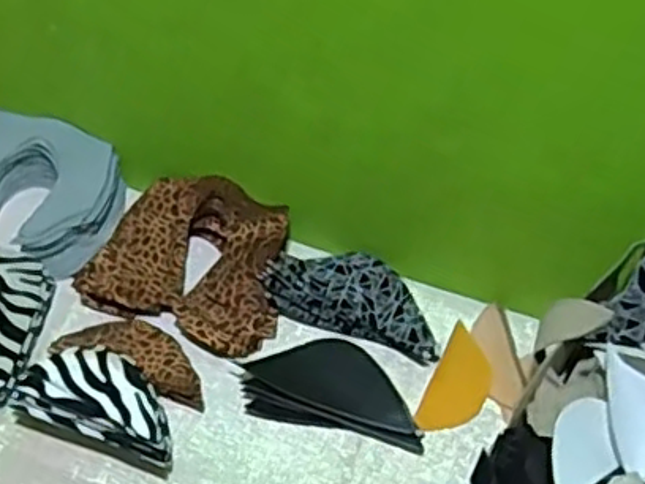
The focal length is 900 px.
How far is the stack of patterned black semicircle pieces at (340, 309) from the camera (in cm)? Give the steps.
Opposite edges: (263, 278), (434, 338)
Real size: about 14.9 cm
Size in pixels = sqrt((434 - 263)^2 + (338 - 278)^2) = 181 px
Depth = focal length * real size / size in pixels = 900 * 14.9 / 181 = 74.1 cm
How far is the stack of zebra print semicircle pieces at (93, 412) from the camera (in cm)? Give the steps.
Opposite edges: (15, 384), (173, 446)
Real size: about 12.5 cm
Size in pixels = sqrt((173 - 15)^2 + (446 - 384)^2) = 170 px
Depth = focal length * real size / size in pixels = 900 * 12.5 / 170 = 66.2 cm
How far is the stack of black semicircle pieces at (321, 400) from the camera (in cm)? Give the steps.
Opposite edges: (242, 378), (413, 417)
Real size: about 13.7 cm
Size in pixels = sqrt((413 - 242)^2 + (417 - 378)^2) = 175 px
Depth = focal length * real size / size in pixels = 900 * 13.7 / 175 = 70.5 cm
